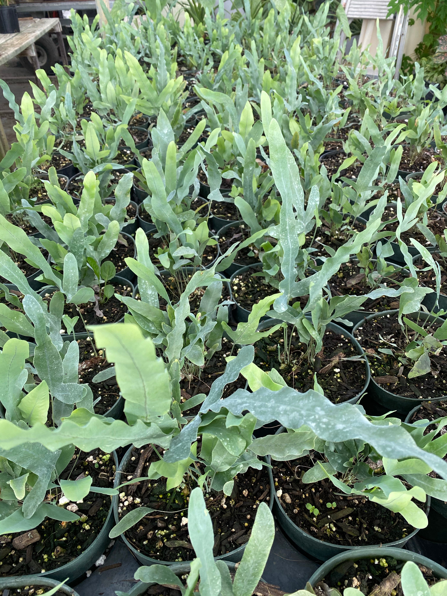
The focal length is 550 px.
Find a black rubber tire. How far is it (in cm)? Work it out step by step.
Pixel: (43, 55)
Endpoints: (29, 70), (54, 43)
Apparent size = sqrt((54 - 29)^2 + (70 - 43)^2) = 37 px
Physical size: about 17.4 cm
Distance = focal length * physical size / apparent size = 550 * 17.4 / 37 = 258.6 cm
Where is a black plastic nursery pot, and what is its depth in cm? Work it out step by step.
Pixel: (173, 565)
Endpoints: (113, 506), (237, 562)
Apparent size = sqrt((237 - 113)^2 + (562 - 506)^2) = 136 px
Physical size: about 14.2 cm
Distance = focal length * physical size / apparent size = 550 * 14.2 / 136 = 57.4 cm
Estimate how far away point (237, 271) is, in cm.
91.9
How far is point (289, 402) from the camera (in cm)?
44.5
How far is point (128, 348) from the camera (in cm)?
39.5
